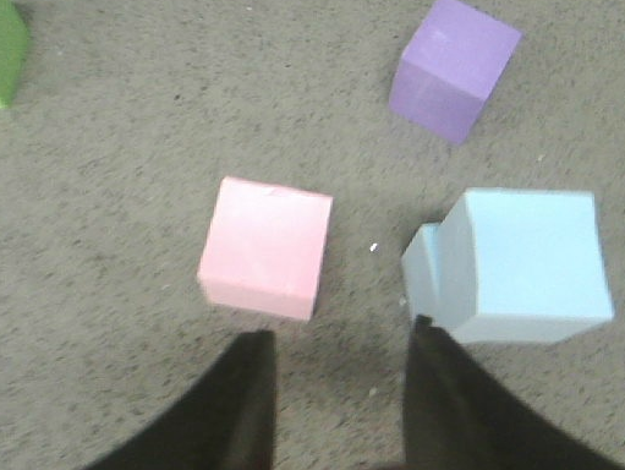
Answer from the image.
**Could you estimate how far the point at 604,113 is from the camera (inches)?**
17.0

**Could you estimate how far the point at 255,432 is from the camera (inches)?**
3.8

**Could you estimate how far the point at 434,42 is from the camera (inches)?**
14.6

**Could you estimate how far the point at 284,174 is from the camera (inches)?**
15.8

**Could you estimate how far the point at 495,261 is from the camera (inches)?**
10.1

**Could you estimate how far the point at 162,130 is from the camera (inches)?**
16.1

